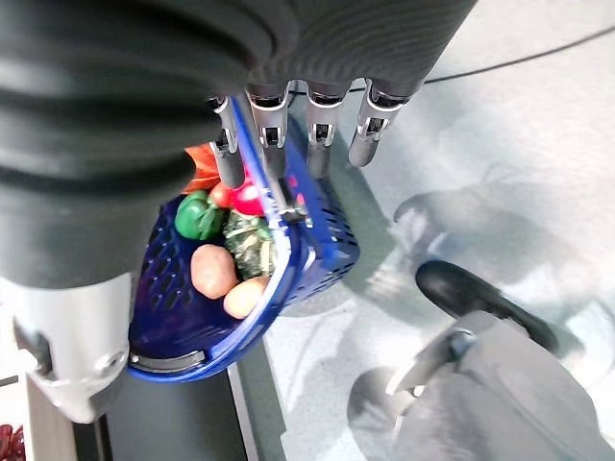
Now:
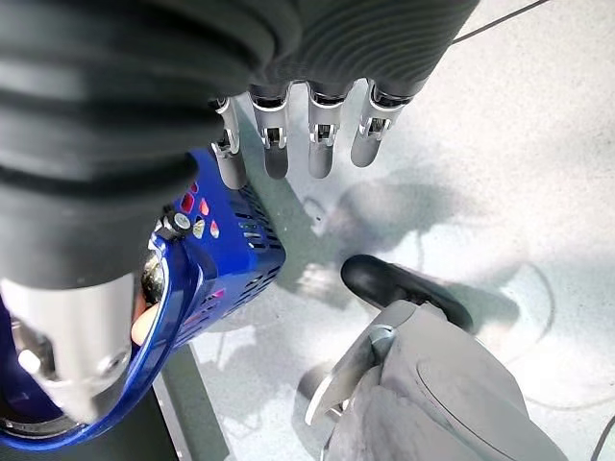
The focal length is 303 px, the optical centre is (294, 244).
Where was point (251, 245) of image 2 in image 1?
[334, 238]
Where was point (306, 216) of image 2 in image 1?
[382, 218]
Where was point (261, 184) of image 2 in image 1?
[340, 184]
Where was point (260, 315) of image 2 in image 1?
[328, 307]
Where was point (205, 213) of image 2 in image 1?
[302, 205]
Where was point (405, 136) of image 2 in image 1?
[501, 143]
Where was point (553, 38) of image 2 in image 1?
out of view
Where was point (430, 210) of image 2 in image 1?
[523, 222]
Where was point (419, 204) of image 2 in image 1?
[510, 214]
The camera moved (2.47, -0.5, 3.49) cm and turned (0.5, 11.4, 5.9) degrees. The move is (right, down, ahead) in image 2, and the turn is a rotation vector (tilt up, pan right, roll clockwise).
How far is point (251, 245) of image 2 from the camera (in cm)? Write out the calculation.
Same point in image 1: (334, 238)
Lens distortion: small
With the camera's turn undone = (334, 238) rotated by (-0.5, -11.4, -5.9) degrees = (273, 240)
Parallax in x = 273 − 251 = 22 px
Pixels from centre = 273 − 294 = -21 px
Depth = (focal length × move right − pixels from centre × move ahead) ÷ parallax = (303 × 2.47 − (-21) × 3.49) ÷ 22 = (748.41 − (-73.29)) ÷ 22 = 821.7 ÷ 22 = 37.4 cm
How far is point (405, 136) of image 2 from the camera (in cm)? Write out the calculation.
Same point in image 1: (501, 143)
Lens distortion: small
With the camera's turn undone = (501, 143) rotated by (-0.5, -11.4, -5.9) degrees = (412, 140)
Parallax in x = 412 − 405 = 7 px, too small to triangulate
Depth by eye ≈ 54.0 cm
